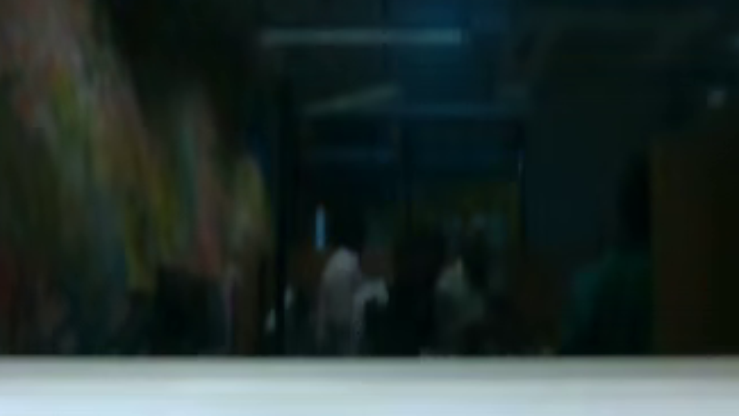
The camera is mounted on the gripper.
Is the point at (3, 17) farther from the camera than the point at (549, 362), or is it the other way around? Answer: the point at (3, 17)
What depth does the camera see the point at (312, 64) at? Answer: approx. 835mm
The point at (658, 255) — depth? Answer: approx. 769mm
what is distance of the point at (362, 346) to the camera Answer: approx. 780mm
what is distance of the point at (703, 32) to the camera Answer: approx. 793mm
Tell me the distance between the point at (549, 362) and the point at (312, 64). Answer: approx. 412mm
How far is the point at (324, 364) from me, looking through this camera? Answer: approx. 746mm
